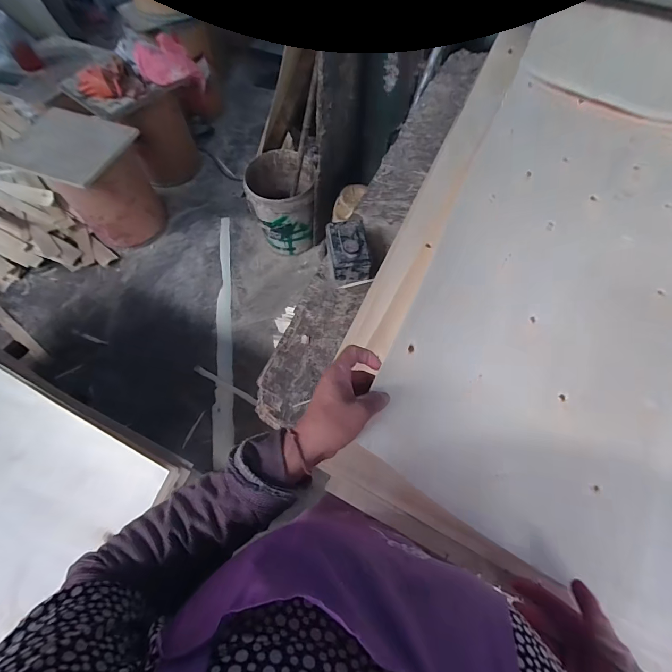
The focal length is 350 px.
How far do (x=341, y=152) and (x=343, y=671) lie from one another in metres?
1.446

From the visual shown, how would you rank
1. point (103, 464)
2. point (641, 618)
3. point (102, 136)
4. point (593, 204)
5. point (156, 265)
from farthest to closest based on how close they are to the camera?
point (156, 265) > point (102, 136) > point (103, 464) > point (593, 204) > point (641, 618)

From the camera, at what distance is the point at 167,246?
5.603 feet

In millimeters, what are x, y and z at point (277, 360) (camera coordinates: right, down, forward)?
(-105, 44, 620)

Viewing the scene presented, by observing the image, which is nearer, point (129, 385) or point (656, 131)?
point (656, 131)

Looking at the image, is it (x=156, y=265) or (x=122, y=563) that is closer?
(x=122, y=563)

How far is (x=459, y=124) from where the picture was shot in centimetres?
79.7

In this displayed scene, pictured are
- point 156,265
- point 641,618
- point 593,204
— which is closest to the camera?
point 641,618

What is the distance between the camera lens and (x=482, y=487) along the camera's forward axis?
1.548ft

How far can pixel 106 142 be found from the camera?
1324mm

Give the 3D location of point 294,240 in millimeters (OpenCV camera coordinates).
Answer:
(-198, -452, 1636)

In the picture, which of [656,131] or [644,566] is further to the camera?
[656,131]

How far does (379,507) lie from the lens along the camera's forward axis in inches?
19.75

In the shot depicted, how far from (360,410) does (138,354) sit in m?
1.348

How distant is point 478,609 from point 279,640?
0.137 m

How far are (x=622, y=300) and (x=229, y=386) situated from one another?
4.321 ft

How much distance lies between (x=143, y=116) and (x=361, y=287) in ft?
4.924

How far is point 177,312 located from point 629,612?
1.631 meters

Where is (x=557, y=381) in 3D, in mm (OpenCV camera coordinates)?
(338, 70, 527)

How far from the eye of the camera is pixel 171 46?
1462 mm

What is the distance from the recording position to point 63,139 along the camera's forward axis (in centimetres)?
122.5

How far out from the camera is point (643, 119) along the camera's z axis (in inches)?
31.83

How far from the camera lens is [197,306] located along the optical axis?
159.0 centimetres
